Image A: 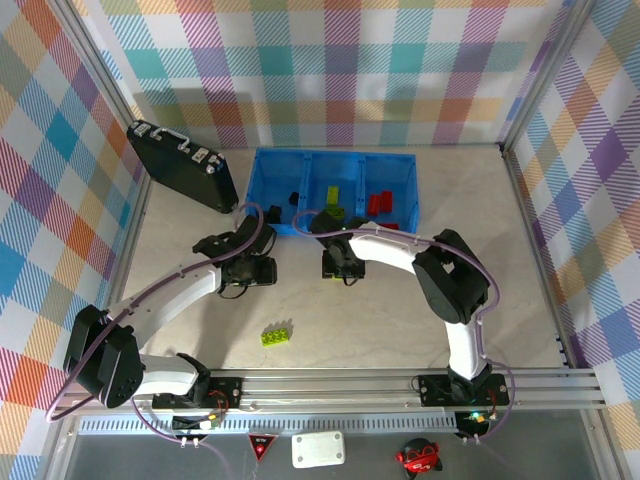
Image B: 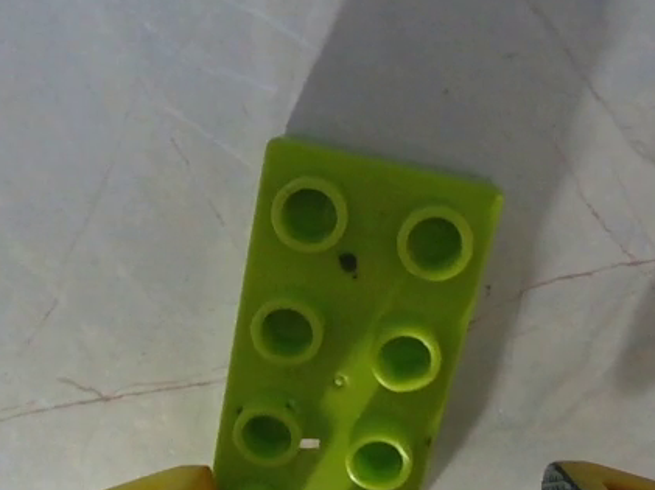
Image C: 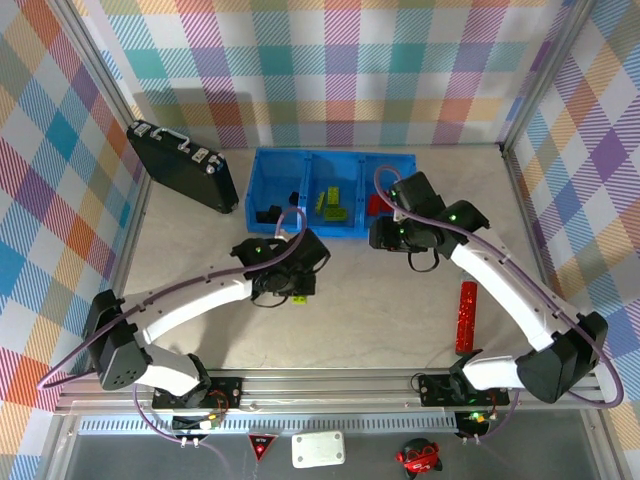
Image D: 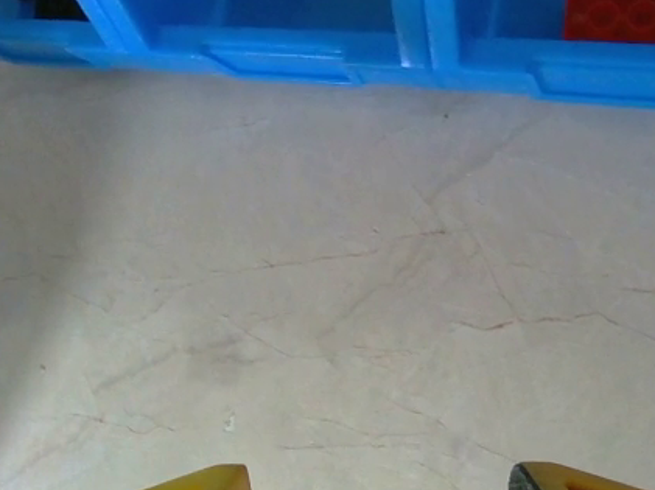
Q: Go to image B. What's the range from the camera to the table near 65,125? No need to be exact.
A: About 0.09 meters.
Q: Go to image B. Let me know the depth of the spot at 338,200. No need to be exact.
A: About 0.08 meters.
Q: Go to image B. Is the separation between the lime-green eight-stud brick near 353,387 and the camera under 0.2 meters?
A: Yes.
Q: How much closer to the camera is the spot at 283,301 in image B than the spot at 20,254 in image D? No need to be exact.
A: 0.32 meters.
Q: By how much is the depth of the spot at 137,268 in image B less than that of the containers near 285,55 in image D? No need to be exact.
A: 0.18 meters.
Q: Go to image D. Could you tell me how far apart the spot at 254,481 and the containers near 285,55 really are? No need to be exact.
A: About 0.22 meters.
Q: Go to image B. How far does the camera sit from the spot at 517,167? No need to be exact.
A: About 0.09 meters.
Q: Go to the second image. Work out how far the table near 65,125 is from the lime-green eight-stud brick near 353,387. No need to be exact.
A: About 0.06 meters.
